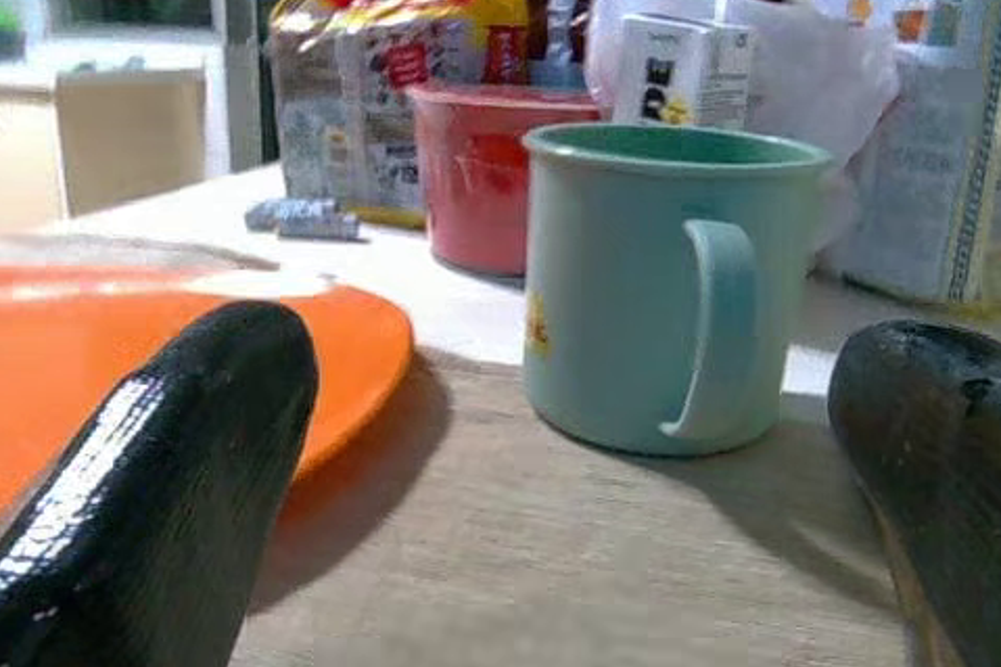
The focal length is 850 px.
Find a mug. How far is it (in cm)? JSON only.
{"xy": [653, 293], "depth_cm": 21.0}
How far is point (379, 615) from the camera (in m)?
0.160
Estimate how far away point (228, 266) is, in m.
0.380
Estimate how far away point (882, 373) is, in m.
0.090
